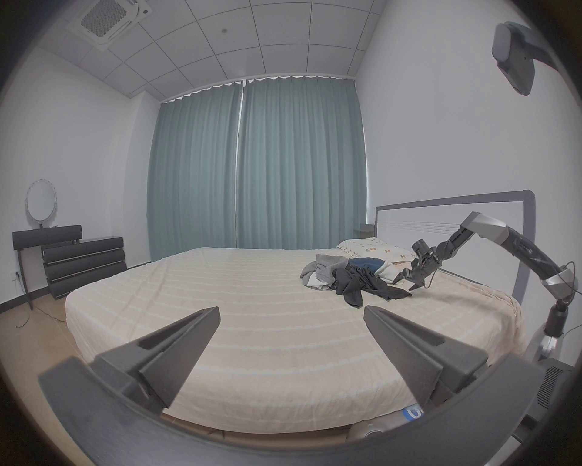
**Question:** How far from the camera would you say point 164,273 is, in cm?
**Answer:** 77.8 centimetres

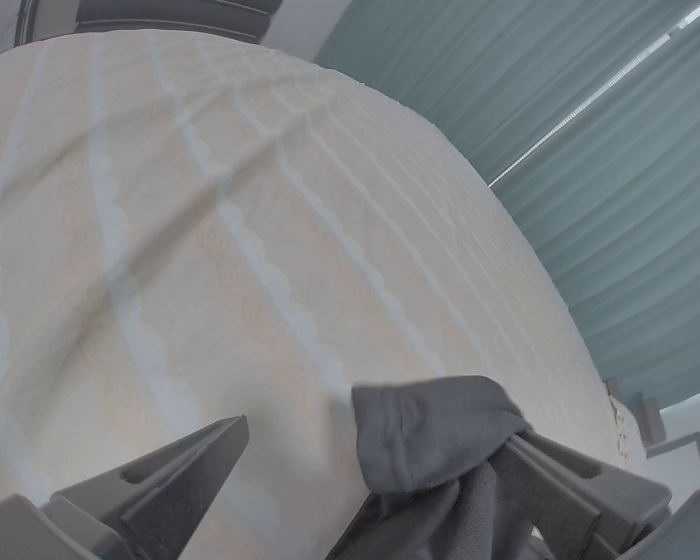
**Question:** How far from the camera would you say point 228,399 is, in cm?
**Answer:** 9.9 centimetres

